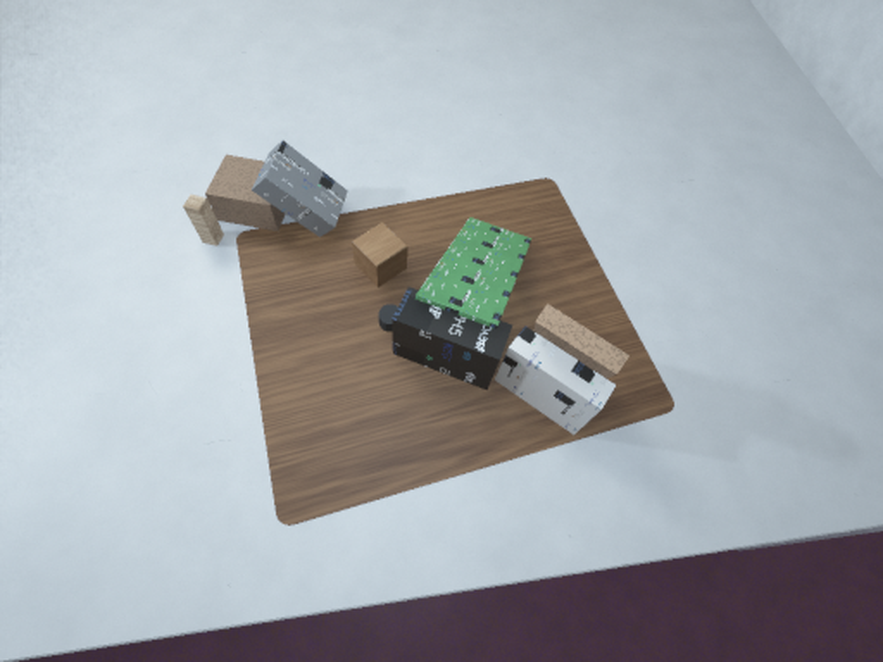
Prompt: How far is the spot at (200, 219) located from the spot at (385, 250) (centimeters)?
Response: about 24.6 cm

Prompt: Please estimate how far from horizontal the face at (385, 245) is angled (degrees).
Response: about 1°

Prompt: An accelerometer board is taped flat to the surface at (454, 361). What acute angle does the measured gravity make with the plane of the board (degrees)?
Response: about 0°

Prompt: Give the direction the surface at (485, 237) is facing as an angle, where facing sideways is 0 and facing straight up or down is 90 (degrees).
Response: about 66°

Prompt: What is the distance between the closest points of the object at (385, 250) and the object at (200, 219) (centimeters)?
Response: about 19.3 cm

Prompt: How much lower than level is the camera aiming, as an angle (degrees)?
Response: about 61°

